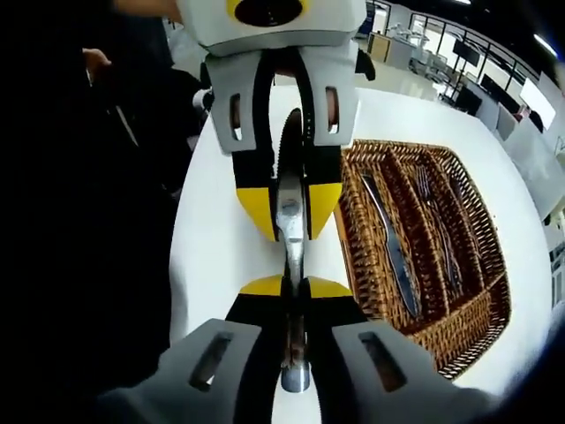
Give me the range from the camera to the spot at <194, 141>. Somewhere near 67.0 centimeters.
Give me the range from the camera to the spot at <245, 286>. Somewhere near 9.4 centimeters.
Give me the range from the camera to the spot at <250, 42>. Somewhere near 6.7 centimeters.
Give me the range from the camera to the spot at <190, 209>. Somewhere near 23.8 centimeters.
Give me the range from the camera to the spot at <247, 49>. Somewhere near 7.1 centimeters.
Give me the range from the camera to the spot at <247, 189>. Somewhere near 11.0 centimeters.
